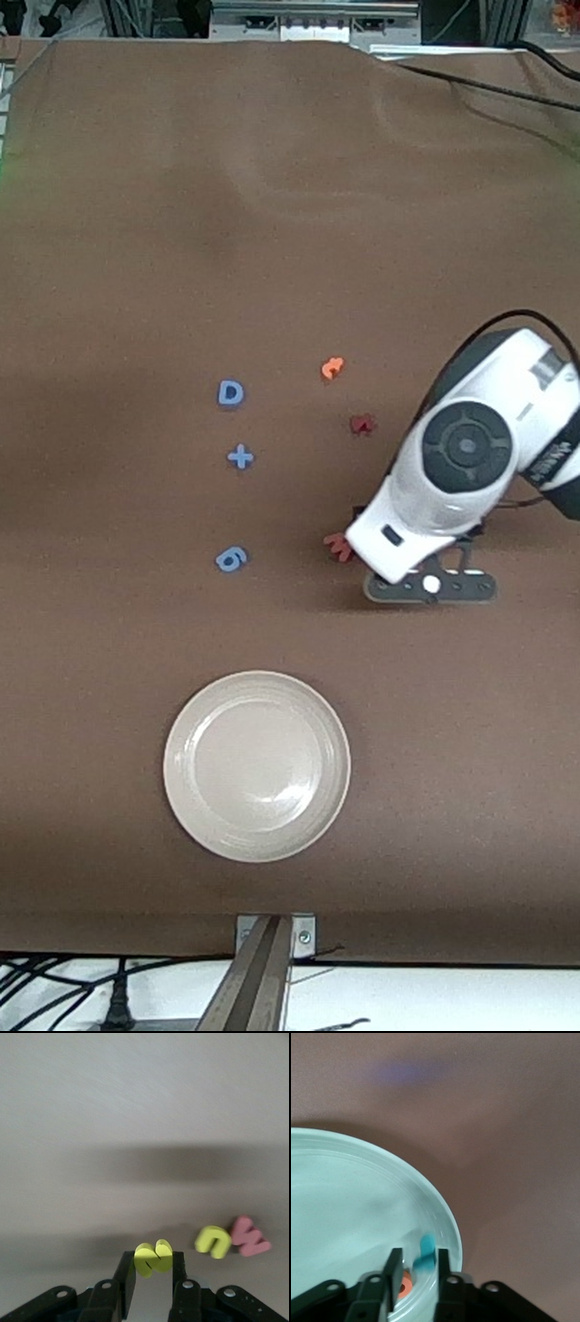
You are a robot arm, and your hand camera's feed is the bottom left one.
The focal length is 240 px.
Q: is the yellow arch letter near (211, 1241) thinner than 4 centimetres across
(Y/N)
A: Y
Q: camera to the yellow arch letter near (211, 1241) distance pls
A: 20.6 centimetres or so.
